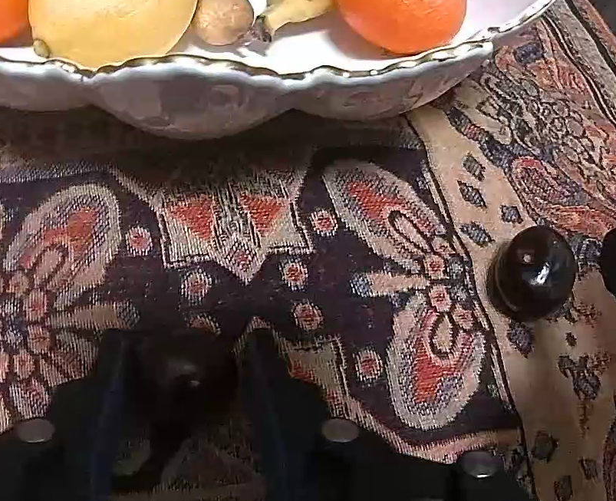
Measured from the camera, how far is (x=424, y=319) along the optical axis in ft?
0.47

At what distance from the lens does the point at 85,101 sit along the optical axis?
10.2 centimetres

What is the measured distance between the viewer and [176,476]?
111 mm

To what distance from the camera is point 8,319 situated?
0.380ft

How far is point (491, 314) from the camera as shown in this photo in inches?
5.82

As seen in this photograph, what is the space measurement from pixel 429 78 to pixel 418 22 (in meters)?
0.05

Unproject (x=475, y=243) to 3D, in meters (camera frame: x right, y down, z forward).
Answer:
(0.059, -0.002, 0.158)

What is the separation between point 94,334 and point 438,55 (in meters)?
0.11

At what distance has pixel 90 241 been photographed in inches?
5.21

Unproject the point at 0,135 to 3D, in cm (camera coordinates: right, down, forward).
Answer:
(-10.9, -4.2, 14.0)

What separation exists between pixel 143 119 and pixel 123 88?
2.0 centimetres

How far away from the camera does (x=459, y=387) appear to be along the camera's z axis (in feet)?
0.45

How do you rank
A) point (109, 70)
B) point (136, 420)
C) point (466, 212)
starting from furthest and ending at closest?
1. point (466, 212)
2. point (136, 420)
3. point (109, 70)

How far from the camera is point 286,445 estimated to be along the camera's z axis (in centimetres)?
8.2

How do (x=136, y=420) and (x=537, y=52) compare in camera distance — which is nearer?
(x=136, y=420)

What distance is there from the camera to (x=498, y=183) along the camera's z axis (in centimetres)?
17.0

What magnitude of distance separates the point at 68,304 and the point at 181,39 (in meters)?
0.10

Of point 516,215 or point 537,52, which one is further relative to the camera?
point 537,52

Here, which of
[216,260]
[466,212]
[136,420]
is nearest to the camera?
[136,420]

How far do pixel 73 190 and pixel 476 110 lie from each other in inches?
6.26

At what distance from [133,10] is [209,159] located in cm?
5.5

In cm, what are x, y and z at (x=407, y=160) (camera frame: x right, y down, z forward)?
(3.7, -3.1, 16.6)
